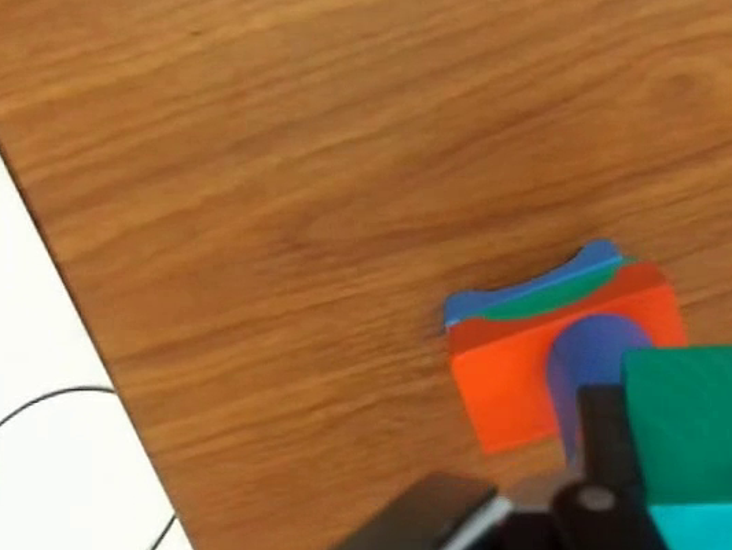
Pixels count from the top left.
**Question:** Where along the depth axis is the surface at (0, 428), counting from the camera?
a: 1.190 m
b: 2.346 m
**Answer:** a

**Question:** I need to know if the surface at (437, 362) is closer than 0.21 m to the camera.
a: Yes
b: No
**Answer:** b

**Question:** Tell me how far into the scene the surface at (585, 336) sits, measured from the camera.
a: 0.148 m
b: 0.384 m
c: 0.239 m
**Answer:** c

